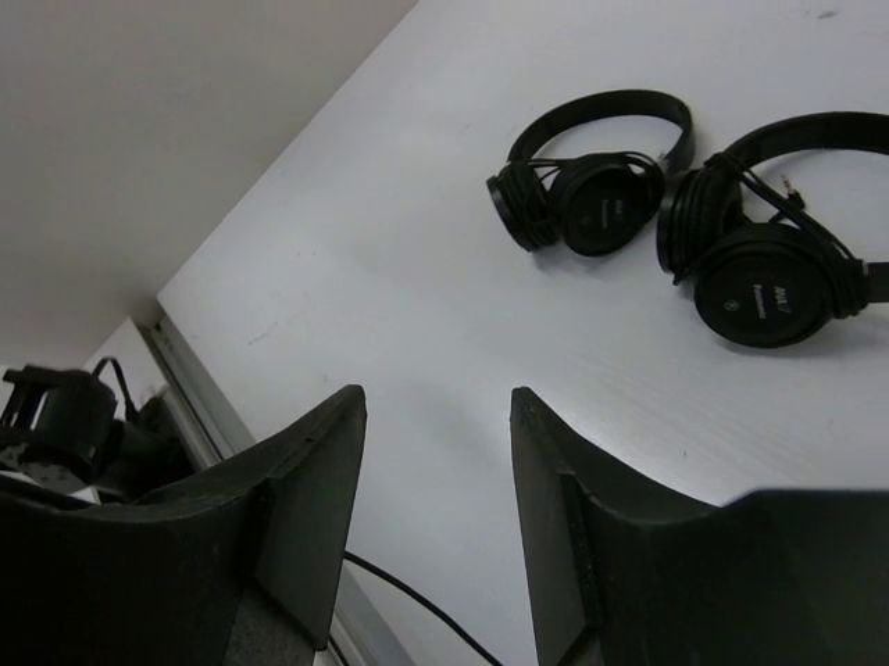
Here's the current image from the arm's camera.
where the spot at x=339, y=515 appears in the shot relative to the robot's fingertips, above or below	below
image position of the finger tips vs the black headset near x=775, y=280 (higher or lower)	lower
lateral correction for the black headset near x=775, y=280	right
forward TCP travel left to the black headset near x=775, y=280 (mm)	120
